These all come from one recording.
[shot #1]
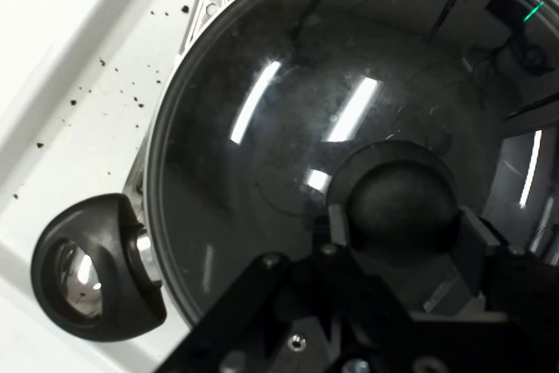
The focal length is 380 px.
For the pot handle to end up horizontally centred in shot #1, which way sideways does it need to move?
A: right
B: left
A
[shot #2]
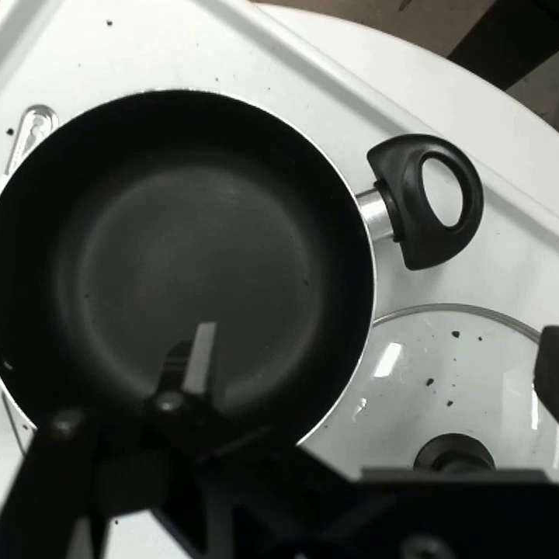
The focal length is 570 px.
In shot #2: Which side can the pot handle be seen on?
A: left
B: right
B
